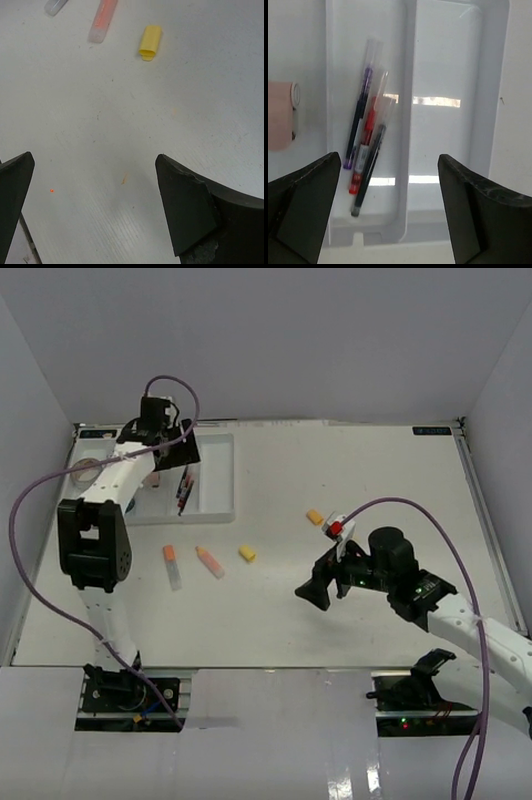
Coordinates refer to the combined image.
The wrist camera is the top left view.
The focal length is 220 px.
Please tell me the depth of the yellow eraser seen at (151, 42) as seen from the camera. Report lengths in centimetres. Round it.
28
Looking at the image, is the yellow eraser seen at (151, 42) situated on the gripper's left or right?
right
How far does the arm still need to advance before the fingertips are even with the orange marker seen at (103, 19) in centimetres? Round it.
25
